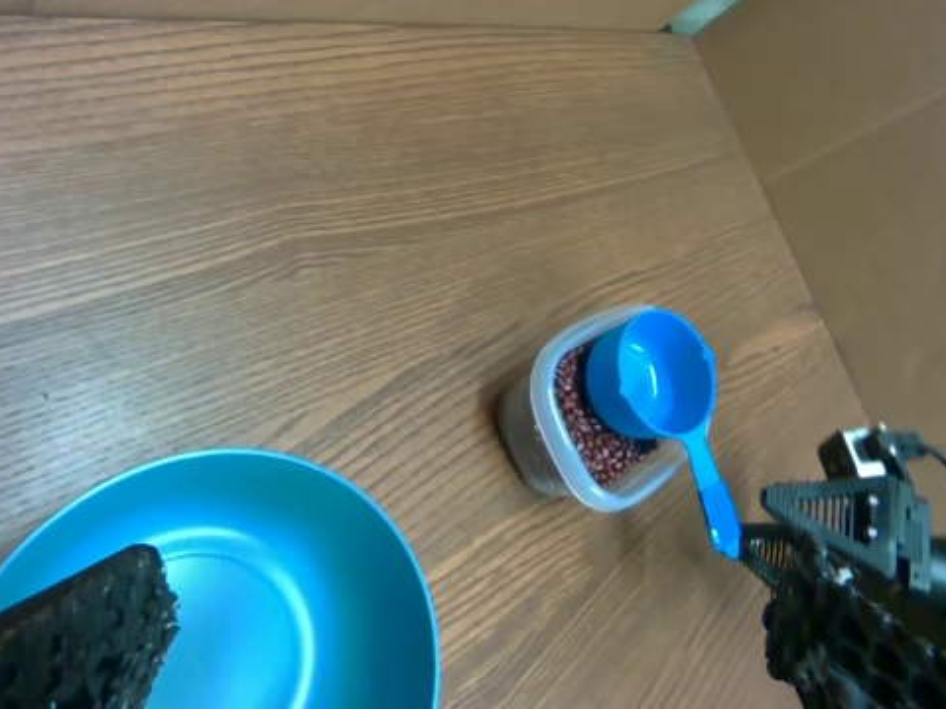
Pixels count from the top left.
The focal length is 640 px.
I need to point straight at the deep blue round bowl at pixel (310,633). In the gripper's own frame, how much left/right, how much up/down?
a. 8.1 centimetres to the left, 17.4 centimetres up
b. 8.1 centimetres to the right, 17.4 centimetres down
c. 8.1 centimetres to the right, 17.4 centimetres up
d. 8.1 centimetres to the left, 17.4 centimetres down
d
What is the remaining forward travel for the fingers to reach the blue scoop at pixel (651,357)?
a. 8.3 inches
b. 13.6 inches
b
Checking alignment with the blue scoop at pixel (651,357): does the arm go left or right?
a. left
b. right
b
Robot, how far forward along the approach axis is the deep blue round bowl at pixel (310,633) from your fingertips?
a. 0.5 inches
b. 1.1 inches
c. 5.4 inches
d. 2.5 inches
c
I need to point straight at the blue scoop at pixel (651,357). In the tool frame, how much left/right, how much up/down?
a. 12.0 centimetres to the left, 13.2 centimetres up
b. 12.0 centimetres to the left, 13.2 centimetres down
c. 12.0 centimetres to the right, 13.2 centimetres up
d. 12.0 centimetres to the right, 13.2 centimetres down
d
